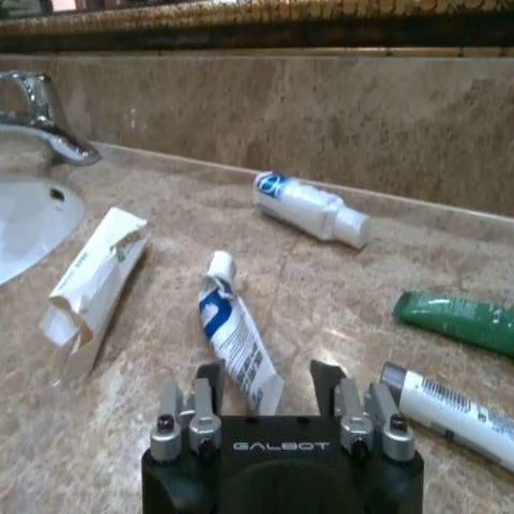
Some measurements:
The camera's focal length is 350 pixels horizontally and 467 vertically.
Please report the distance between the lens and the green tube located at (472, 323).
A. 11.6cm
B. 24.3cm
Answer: B
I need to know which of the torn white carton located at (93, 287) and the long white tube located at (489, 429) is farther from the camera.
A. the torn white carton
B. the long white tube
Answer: A
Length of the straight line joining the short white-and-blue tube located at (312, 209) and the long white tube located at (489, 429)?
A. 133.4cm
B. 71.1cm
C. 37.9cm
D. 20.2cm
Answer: D
